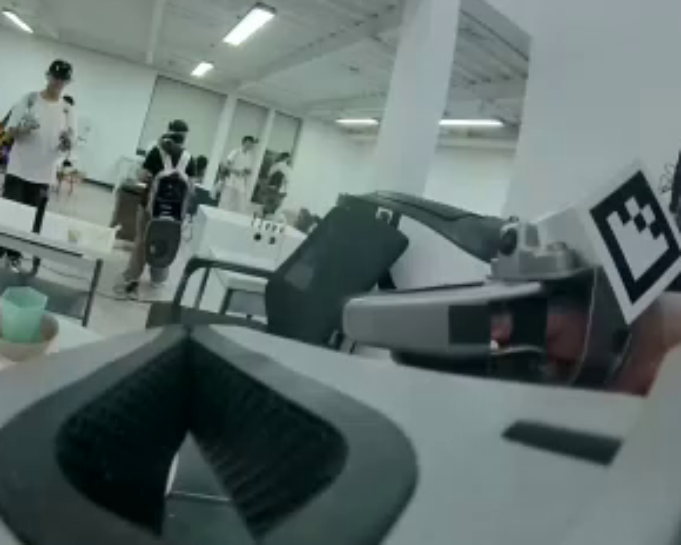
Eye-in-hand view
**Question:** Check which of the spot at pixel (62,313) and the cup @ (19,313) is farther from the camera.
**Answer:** the spot at pixel (62,313)

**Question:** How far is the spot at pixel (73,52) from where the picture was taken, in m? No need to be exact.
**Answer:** approx. 3.12 meters

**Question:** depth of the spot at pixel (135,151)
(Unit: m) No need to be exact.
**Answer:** approx. 4.08 meters

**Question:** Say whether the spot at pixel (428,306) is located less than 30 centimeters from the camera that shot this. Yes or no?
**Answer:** yes

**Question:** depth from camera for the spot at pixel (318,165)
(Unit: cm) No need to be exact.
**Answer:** approx. 479 centimeters

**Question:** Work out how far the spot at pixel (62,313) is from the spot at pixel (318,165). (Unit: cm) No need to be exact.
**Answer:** approx. 398 centimeters

